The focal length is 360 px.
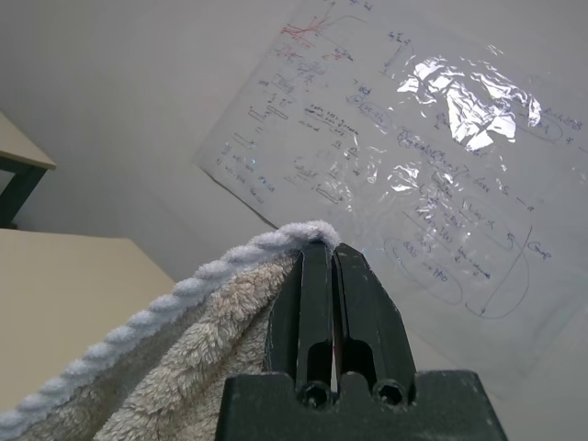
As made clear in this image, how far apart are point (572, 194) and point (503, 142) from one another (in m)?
0.23

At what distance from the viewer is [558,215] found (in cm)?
101.0

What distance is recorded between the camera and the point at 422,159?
1101 mm

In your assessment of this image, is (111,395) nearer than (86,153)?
Yes

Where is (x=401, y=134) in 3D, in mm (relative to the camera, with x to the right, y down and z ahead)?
(354, -268, 1118)

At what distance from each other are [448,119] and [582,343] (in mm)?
726

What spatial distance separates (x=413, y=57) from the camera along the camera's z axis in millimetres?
1115

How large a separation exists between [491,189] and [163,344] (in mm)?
1140

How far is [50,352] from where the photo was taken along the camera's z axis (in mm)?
571

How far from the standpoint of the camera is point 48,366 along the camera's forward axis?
543 millimetres

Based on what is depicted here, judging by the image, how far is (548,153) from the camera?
3.345 feet

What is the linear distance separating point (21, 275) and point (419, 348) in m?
1.02

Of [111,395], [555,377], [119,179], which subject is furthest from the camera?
[119,179]

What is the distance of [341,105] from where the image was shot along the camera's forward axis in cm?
116.2

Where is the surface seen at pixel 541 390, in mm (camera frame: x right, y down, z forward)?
(716, 476, 1012)

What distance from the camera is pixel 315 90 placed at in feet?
3.88

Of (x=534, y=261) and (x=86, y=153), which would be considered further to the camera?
(x=86, y=153)

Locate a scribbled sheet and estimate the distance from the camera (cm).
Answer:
(413, 164), 110.6 cm
